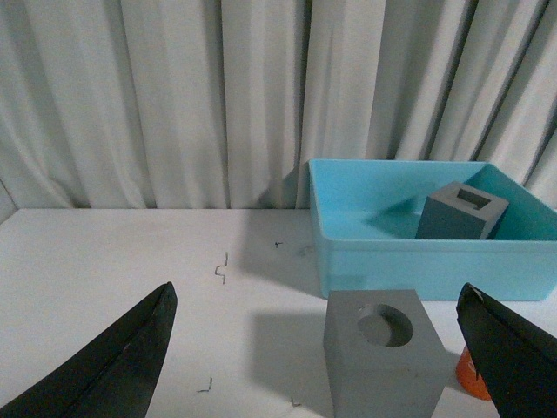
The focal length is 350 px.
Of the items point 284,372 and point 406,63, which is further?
point 406,63

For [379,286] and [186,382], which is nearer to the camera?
[186,382]

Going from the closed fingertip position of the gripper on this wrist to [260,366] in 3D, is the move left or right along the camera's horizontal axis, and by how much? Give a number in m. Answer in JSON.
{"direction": "left", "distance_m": 0.028}

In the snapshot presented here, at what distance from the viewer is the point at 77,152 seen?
0.556 m

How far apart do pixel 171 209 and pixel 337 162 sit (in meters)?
0.311

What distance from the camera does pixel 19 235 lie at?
22.28 inches

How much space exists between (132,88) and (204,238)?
25.4 cm

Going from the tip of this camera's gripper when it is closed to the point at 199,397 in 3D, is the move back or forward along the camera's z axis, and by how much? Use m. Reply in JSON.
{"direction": "forward", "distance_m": 0.239}

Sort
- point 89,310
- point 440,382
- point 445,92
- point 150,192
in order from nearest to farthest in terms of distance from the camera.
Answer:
point 440,382 < point 89,310 < point 445,92 < point 150,192

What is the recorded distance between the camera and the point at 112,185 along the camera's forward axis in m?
0.605

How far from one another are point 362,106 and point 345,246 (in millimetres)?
253

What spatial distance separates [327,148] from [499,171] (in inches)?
11.18

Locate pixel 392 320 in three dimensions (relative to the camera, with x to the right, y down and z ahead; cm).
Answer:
(11.1, 10.3, 33.7)

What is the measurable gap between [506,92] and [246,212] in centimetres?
47.0

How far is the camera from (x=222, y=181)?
0.615 m

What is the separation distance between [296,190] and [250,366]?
1.097 ft

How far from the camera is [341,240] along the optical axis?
1.287ft

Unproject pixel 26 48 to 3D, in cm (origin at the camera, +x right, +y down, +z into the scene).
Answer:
(-35.5, -23.4, 48.6)

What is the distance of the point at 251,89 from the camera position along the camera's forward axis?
1.673 ft

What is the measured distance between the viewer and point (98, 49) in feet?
1.570

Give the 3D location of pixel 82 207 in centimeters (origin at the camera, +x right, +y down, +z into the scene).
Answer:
(-36.6, -1.2, 64.5)

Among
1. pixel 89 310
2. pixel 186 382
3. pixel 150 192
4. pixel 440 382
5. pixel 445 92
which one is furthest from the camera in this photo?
pixel 150 192

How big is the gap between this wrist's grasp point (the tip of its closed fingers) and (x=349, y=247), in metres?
0.306

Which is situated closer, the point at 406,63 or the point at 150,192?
the point at 406,63

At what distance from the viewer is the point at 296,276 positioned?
491 millimetres

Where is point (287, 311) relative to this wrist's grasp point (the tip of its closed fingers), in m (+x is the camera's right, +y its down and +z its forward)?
(0.003, 0.101, 0.336)

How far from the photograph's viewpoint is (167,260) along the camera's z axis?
0.518 metres
